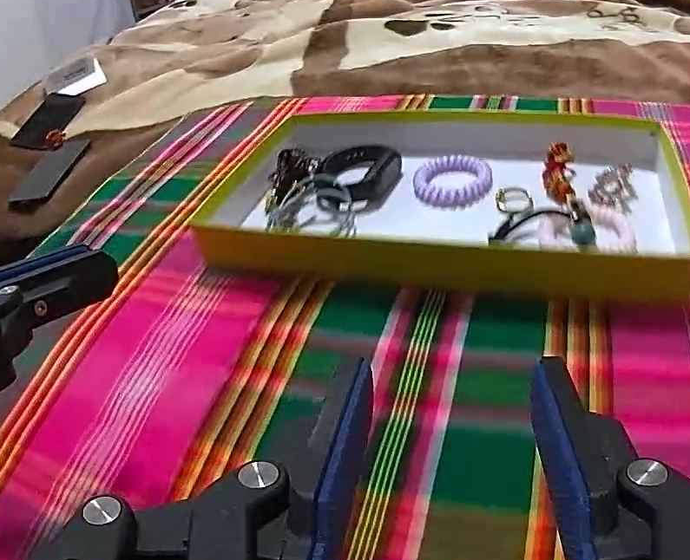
Can you tell me which is farther away, the spot at pixel (x=569, y=74) or the spot at pixel (x=103, y=444)?
A: the spot at pixel (x=103, y=444) B: the spot at pixel (x=569, y=74)
B

Can you tell me which is farther away, the spot at pixel (x=77, y=441) or the spot at pixel (x=526, y=518)?
A: the spot at pixel (x=526, y=518) B: the spot at pixel (x=77, y=441)
B

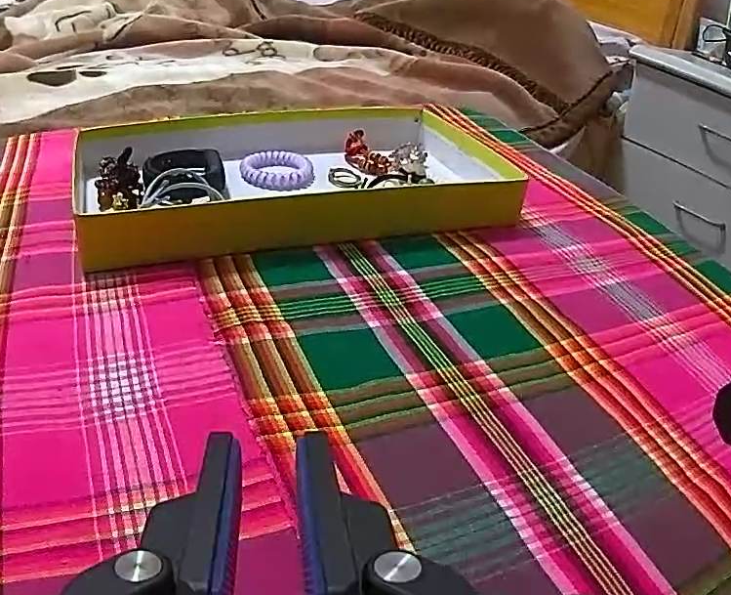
Can you tell me which is farther away, the spot at pixel (x=247, y=235) or the spot at pixel (x=684, y=459)?
A: the spot at pixel (x=684, y=459) B: the spot at pixel (x=247, y=235)
B

Can you tell me which is farther away, the spot at pixel (x=145, y=221) or the spot at pixel (x=558, y=161)?
A: the spot at pixel (x=558, y=161) B: the spot at pixel (x=145, y=221)
A

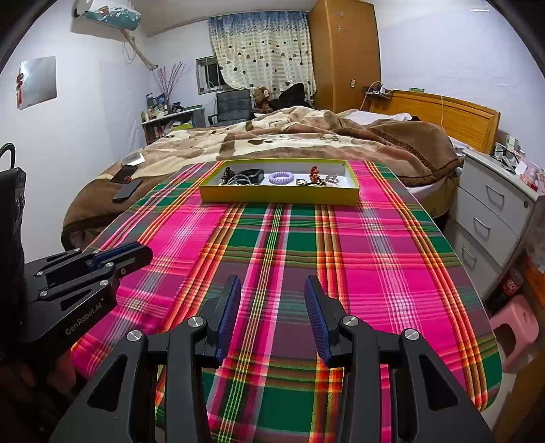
Can you tell me which is farther away, the spot at pixel (x=206, y=125) or the spot at pixel (x=129, y=329)?
A: the spot at pixel (x=206, y=125) B: the spot at pixel (x=129, y=329)
A

Can you tell me which is farther away, the spot at pixel (x=305, y=97) or the spot at pixel (x=369, y=147)?
A: the spot at pixel (x=305, y=97) B: the spot at pixel (x=369, y=147)
A

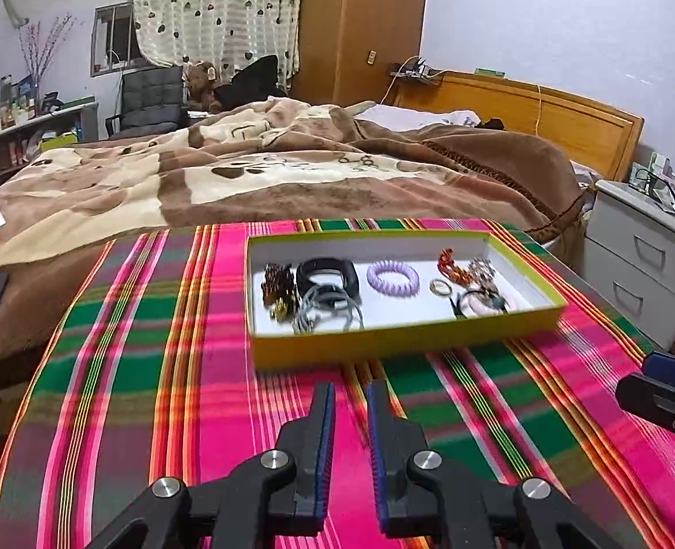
Can you tell me which is farther away, the spot at pixel (x=123, y=77) or the spot at pixel (x=357, y=148)?
A: the spot at pixel (x=357, y=148) B: the spot at pixel (x=123, y=77)
B

Can you tell me which is farther away, the spot at pixel (x=500, y=51) or the spot at pixel (x=428, y=331)?
A: the spot at pixel (x=500, y=51) B: the spot at pixel (x=428, y=331)
A

